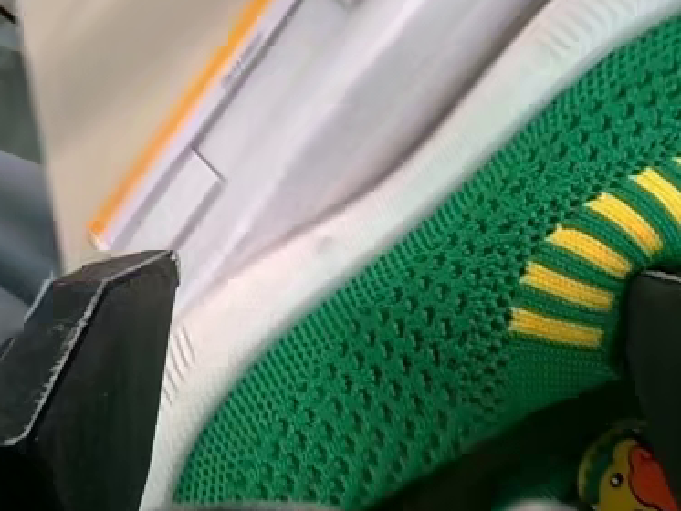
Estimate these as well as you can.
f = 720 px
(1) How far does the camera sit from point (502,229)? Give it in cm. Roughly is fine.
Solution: 11cm
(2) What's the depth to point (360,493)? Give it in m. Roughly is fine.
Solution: 0.10m
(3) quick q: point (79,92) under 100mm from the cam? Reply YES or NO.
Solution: NO
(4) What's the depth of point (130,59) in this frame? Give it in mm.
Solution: 310mm
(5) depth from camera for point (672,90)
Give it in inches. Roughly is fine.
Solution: 4in
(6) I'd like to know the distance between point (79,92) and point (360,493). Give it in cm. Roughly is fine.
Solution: 28cm
